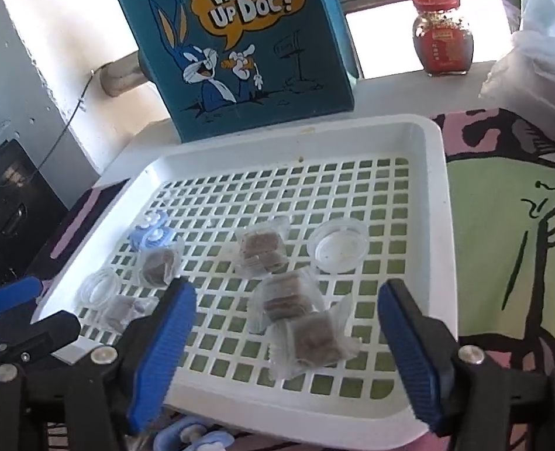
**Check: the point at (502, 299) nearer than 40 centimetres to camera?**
Yes

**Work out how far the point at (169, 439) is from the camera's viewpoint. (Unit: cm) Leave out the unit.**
17.0

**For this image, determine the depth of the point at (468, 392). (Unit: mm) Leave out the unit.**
66

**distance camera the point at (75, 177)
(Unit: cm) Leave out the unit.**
56.0

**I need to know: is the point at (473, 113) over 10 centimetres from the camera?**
Yes

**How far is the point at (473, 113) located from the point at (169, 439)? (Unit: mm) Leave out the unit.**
362

